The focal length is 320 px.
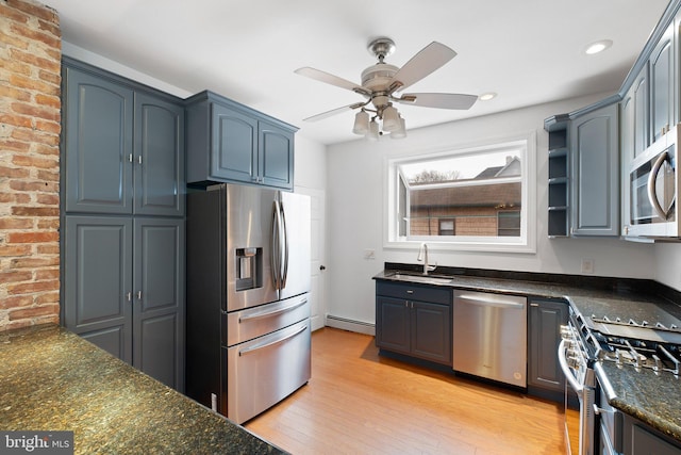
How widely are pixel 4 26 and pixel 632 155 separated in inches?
142

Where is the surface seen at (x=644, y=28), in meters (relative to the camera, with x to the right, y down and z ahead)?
(1.78, -1.17, 1.85)

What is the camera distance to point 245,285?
94.3 inches

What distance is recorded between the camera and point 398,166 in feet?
13.2

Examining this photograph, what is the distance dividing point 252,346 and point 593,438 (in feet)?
6.47

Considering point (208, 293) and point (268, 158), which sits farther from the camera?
point (268, 158)

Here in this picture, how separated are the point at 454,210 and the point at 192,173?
2.81 metres

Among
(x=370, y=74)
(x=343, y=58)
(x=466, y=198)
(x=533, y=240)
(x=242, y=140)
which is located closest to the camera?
(x=370, y=74)

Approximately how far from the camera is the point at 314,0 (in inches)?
65.2

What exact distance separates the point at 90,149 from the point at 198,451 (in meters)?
1.96

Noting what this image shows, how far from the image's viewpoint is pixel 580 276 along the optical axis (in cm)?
288

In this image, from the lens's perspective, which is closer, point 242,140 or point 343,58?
point 343,58

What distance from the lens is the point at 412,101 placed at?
1.95 metres

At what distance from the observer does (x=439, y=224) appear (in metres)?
3.80

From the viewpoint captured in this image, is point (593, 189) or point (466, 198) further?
point (466, 198)

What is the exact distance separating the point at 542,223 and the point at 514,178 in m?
0.57

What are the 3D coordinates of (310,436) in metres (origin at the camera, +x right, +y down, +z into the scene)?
(-0.21, 1.42, 2.15)

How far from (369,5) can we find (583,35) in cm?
136

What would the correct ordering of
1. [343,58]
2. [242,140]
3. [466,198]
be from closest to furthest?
[343,58], [242,140], [466,198]

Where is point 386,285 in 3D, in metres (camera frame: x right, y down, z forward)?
(0.49, 0.60, 3.31)

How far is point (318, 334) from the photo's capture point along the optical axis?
4.18m

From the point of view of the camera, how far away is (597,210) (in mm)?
2408

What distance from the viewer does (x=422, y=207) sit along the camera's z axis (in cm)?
395
